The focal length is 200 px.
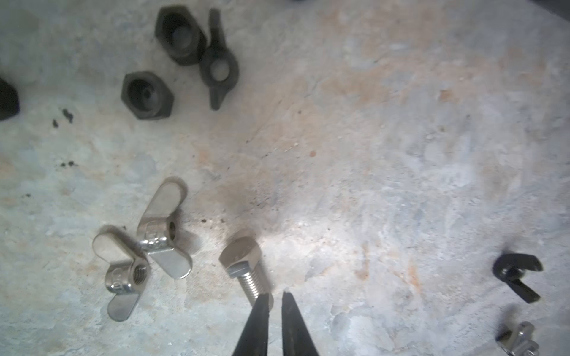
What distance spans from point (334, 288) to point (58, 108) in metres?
0.205

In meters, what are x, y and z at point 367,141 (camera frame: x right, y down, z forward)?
(0.059, -0.028, 0.127)

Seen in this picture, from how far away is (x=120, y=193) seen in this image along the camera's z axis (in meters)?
0.124

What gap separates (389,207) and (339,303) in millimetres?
79

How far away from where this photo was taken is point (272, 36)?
0.109m

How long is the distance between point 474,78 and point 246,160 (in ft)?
0.488

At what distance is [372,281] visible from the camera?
153mm

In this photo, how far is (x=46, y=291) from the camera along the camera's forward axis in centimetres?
13.7

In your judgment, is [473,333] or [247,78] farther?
[473,333]

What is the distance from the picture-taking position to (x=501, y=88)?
125mm

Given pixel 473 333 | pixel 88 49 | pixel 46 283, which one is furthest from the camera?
pixel 473 333

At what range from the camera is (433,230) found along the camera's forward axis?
0.480 feet

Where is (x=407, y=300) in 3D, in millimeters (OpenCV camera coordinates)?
(107, 85, 160)

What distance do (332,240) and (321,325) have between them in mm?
71

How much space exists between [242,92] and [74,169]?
10.9 cm

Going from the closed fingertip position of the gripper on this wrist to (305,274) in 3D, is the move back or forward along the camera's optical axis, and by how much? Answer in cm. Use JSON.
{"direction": "forward", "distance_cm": 5.3}

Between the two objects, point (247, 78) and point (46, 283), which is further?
point (46, 283)

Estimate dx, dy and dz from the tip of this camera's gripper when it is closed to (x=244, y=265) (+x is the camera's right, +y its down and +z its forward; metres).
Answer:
(-0.018, -0.008, 0.026)

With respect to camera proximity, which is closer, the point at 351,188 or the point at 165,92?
the point at 165,92

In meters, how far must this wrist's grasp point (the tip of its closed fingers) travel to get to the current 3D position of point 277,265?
0.050

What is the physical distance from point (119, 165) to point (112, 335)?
123mm

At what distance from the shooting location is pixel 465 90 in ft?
0.406

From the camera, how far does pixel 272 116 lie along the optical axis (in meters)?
0.119

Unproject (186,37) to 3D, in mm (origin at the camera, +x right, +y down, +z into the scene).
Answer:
(-47, -75, 105)

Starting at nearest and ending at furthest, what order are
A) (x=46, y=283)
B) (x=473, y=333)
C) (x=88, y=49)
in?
(x=88, y=49) < (x=46, y=283) < (x=473, y=333)

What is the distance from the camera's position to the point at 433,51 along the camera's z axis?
0.384 feet

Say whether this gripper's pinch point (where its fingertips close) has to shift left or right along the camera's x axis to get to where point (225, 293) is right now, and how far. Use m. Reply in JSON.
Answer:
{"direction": "left", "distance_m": 0.036}
